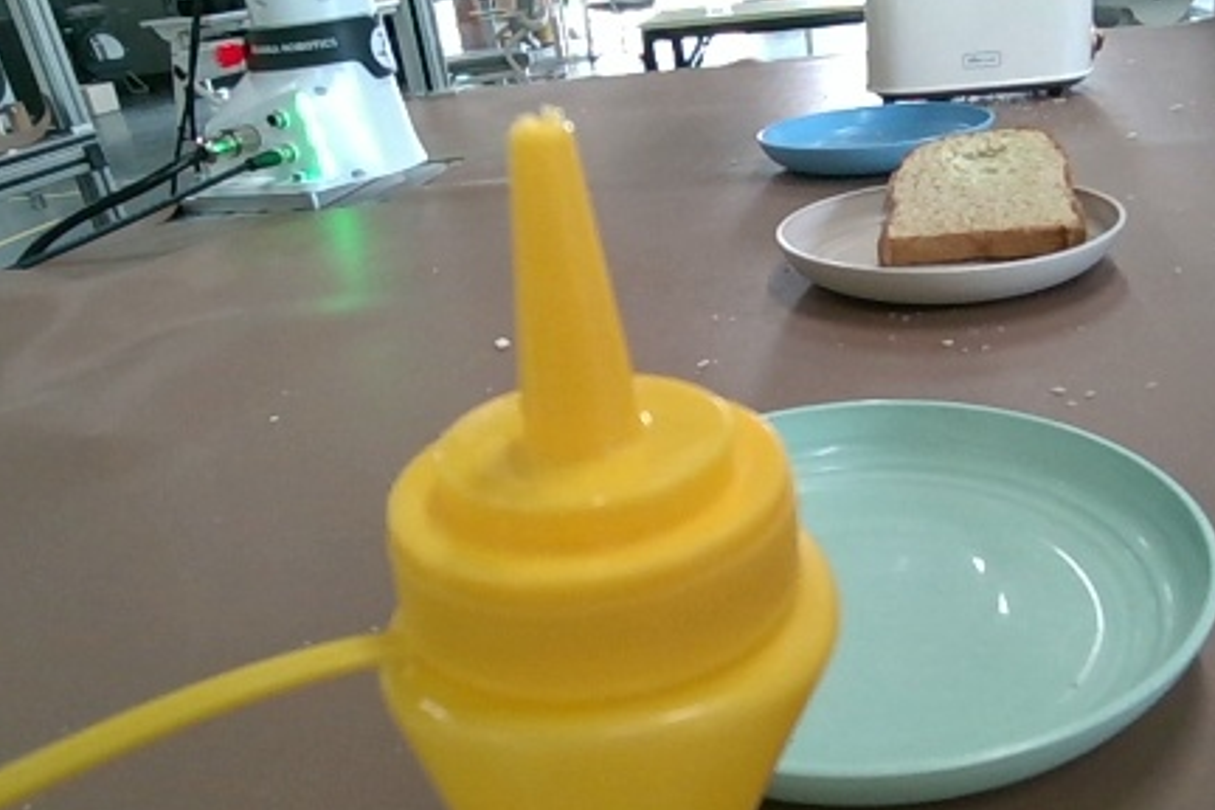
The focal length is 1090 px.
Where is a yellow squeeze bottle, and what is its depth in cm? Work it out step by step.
Pixel: (617, 611)
Opposite edges: (393, 558), (806, 698)
Span in the image = √((806 - 393)² + (698 - 558)²) = 436 px
True span ≈ 3.5 cm
Distance from the camera = focal length × true span / span in the image = 1090 × 3.5 / 436 = 8.8 cm
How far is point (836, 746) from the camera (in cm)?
26.9
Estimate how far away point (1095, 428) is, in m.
0.43
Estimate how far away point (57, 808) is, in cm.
29.0
